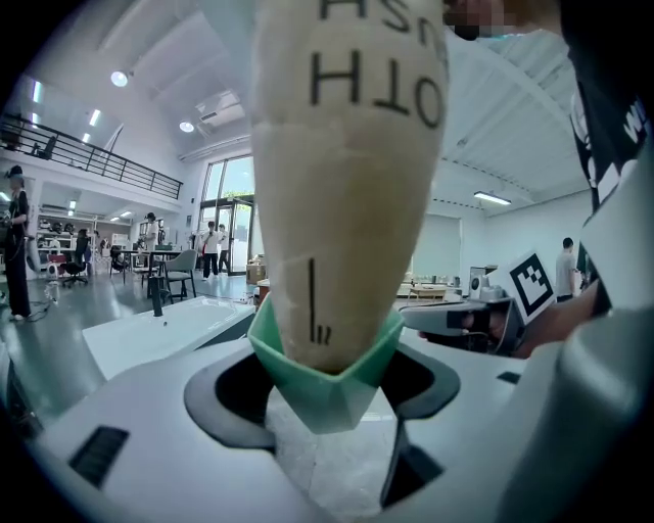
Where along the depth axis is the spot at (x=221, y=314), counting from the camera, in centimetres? Somewhere near 63.3 centimetres.
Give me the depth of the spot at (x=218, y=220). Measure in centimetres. About 472.6 centimetres.
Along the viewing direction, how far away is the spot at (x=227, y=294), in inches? 100.4 inches from the camera.
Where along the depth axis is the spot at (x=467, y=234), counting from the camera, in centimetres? Maybe 384.6 centimetres.
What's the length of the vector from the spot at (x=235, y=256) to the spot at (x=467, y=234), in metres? About 7.620 metres.
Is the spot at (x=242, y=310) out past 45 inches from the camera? No.
